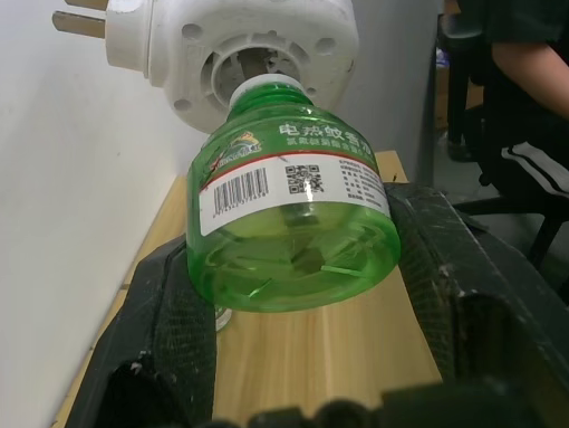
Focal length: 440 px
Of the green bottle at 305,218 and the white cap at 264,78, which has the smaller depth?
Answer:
green bottle
